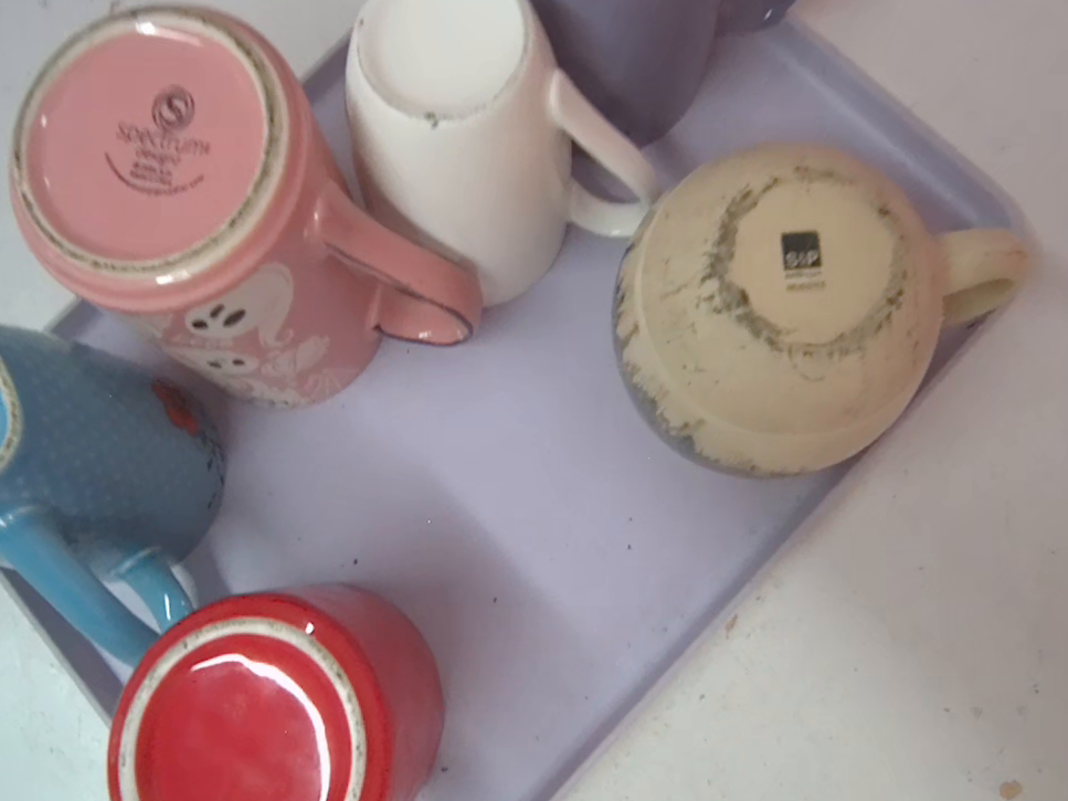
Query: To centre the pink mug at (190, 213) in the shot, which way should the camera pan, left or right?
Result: Left
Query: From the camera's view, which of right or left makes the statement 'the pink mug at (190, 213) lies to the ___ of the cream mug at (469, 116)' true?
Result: Left
